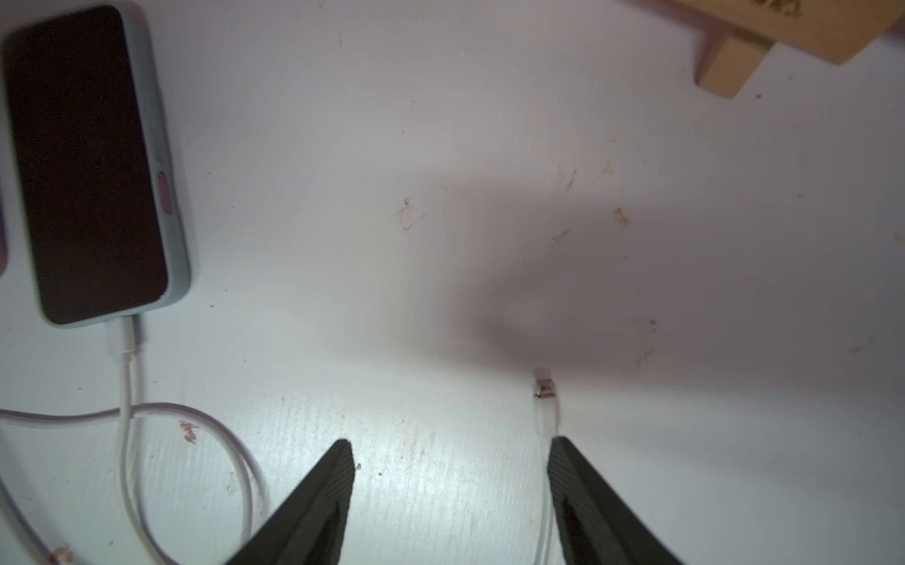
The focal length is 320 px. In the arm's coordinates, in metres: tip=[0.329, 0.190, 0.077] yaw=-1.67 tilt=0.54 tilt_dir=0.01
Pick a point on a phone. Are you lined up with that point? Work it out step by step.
Phone: pixel (83, 95)
Going straight down, the gripper lands at: (456, 395)
Error right in the image ≈ -0.194 m
Error up in the image ≈ 0.142 m
Image right, in the arm's axes = (cos(yaw), sin(yaw)) = (cos(-1.67), sin(-1.67)) = (-0.099, -0.995)
Image up, in the arm's axes = (-sin(yaw), cos(yaw)) = (0.995, -0.099)
Move = error right × image right + error up × image up = -0.194 × (-0.099, -0.995) + 0.142 × (0.995, -0.099) = (0.160, 0.179) m
Target = tip + move = (0.329, 0.190) + (0.160, 0.179) = (0.489, 0.369) m
Length of the move = √(0.160² + 0.179²) = 0.240 m
Lined up (within 0.02 m)? 0.240 ≥ 0.02, so no
